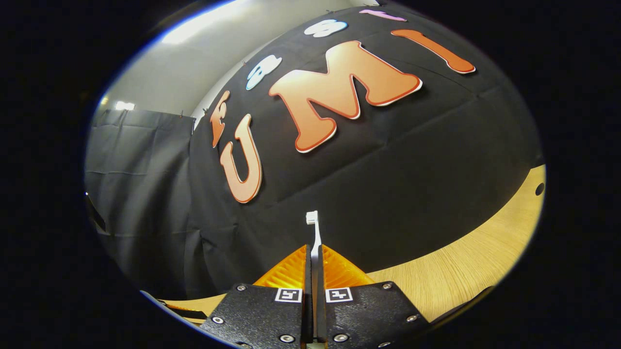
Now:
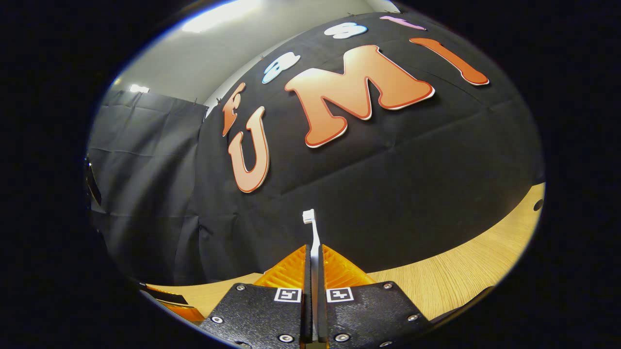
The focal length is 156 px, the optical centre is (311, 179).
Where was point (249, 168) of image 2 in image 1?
[243, 178]
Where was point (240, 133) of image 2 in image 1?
[230, 143]
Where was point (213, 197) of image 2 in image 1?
[211, 209]
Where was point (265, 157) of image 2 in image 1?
[257, 166]
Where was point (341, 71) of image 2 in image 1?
[325, 71]
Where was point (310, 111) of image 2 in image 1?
[297, 115]
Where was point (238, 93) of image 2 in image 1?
[224, 102]
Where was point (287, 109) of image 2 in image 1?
[274, 115]
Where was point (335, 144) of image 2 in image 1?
[327, 147]
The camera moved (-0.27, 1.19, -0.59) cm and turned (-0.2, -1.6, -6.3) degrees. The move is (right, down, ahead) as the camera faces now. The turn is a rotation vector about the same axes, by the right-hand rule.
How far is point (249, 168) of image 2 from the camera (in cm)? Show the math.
Same point in image 1: (243, 178)
Lens distortion: small
Corrected for the turn = (243, 178) rotated by (0.2, 1.6, 6.3) degrees = (249, 170)
Disparity in y = 170 − 168 = 2 px, too small to triangulate
Depth ≈ 54.8 cm
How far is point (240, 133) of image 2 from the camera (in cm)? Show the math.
Same point in image 1: (230, 143)
Lens distortion: too large to triangulate
Depth ≈ 59.6 cm
